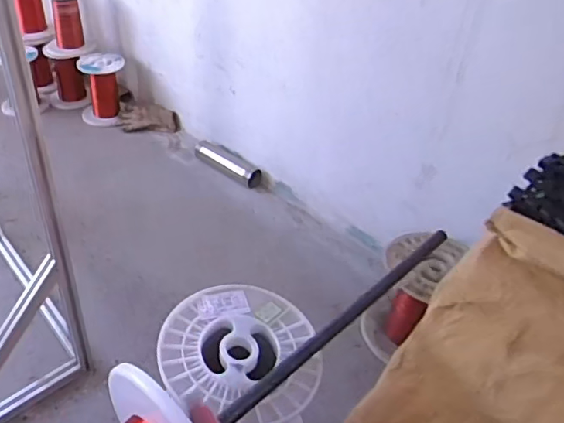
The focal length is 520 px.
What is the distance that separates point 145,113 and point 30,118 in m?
1.107

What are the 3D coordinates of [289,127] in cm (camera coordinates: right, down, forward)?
(1.1, -23.1, 143.4)

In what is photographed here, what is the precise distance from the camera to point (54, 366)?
108.7cm

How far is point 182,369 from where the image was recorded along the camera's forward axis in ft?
2.072

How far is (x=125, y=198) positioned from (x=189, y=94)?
40.3 cm

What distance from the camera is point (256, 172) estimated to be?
157.7 centimetres

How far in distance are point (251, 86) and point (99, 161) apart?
0.601 metres

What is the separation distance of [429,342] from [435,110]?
22.67 inches

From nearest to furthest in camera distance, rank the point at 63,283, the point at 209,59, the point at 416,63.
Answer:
the point at 63,283 < the point at 416,63 < the point at 209,59

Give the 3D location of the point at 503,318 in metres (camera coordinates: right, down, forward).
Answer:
(0.244, 0.119, 0.664)

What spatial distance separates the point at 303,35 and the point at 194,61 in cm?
41.7

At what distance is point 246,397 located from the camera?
0.599m

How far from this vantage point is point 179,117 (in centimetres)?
172.7

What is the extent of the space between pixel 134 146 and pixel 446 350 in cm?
131.0

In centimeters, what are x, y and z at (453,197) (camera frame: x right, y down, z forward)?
(33.7, -3.3, 114.8)

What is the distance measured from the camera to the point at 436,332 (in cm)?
70.9

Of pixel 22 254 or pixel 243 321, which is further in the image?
pixel 22 254

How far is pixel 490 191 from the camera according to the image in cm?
108.3

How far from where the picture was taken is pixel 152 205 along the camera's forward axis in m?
1.409

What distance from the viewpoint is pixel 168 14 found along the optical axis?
1.556m

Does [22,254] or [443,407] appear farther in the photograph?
[22,254]

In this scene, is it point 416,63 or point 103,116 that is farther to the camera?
point 103,116

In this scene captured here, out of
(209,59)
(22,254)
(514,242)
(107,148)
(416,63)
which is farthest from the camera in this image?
(107,148)
